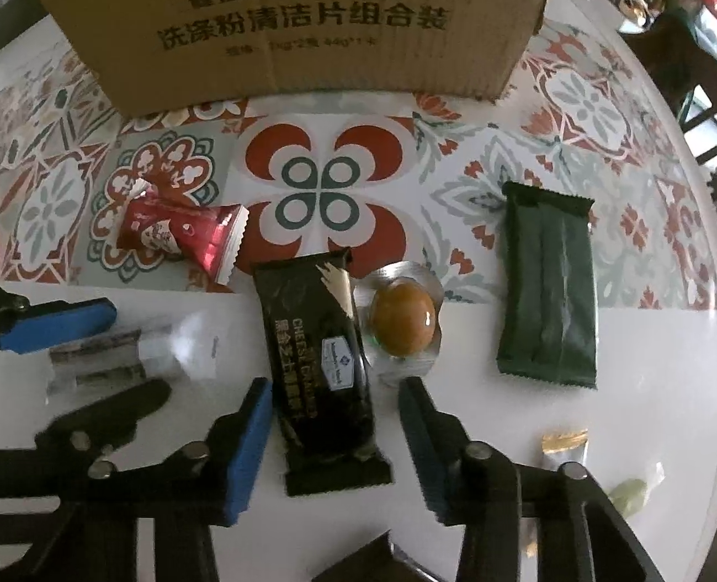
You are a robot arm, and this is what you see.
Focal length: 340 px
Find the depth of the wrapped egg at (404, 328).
11.8 cm
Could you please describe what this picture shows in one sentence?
Several small wrapped items lie on a white and patterned table in front of a cardboard box, with dark gripper fingers reaching in from the bottom.
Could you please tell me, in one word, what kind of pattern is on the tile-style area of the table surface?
Floral
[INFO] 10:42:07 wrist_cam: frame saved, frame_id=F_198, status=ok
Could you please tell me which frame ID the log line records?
F_198
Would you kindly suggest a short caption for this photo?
Wrapped snacks on a patterned table
